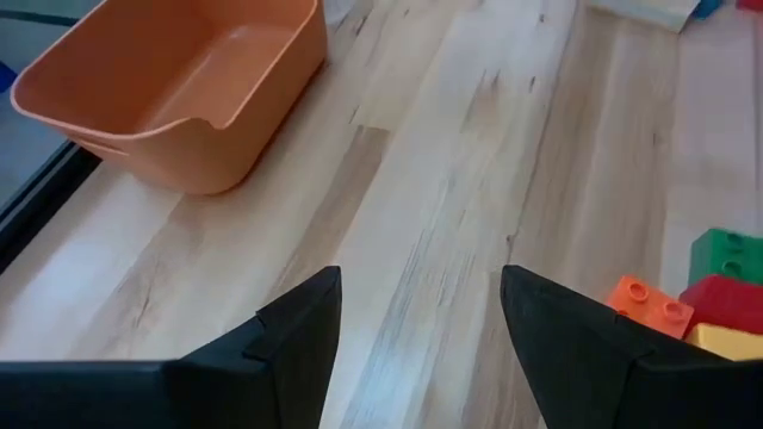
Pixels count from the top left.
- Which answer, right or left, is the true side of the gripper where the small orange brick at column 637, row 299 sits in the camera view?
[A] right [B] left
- A
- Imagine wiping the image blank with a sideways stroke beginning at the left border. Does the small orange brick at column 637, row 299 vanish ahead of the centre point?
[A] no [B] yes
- A
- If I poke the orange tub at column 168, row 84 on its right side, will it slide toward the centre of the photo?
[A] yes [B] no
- B
